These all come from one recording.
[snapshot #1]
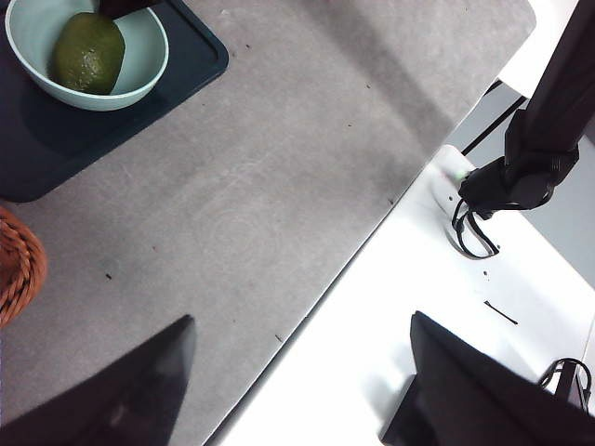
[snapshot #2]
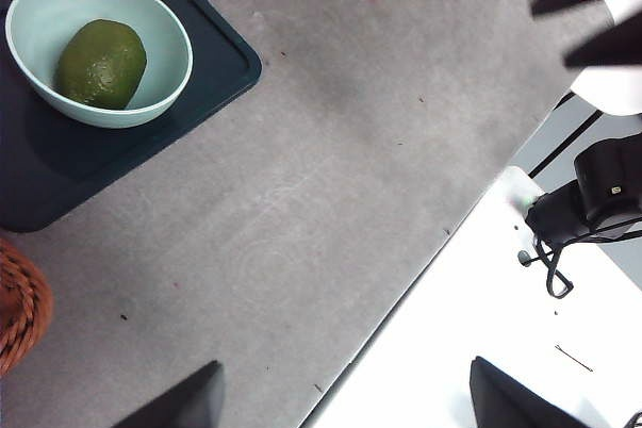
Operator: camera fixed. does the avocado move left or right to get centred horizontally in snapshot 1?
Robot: Right
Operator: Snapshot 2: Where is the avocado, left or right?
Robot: Left
